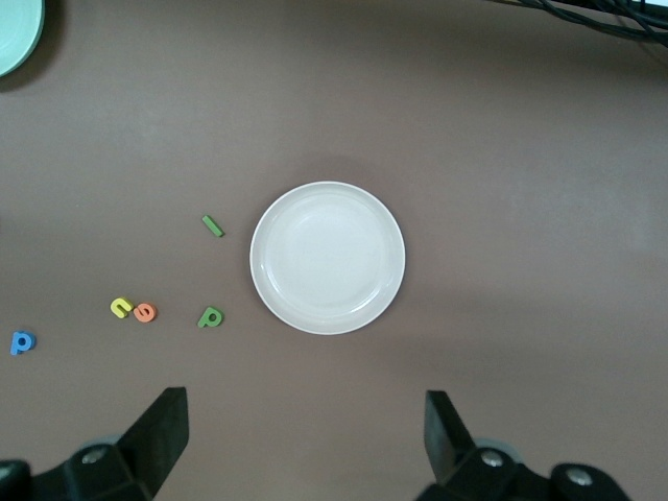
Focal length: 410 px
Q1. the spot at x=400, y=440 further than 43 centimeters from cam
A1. Yes.

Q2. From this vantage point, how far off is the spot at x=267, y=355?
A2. Its depth is about 55.8 centimeters.

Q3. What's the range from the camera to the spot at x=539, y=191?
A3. Looks like 53.3 centimeters.

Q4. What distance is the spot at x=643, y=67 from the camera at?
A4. It's about 51.5 centimeters away.

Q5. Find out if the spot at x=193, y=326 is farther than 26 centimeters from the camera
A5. Yes.

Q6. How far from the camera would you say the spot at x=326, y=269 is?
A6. 54.0 centimeters.

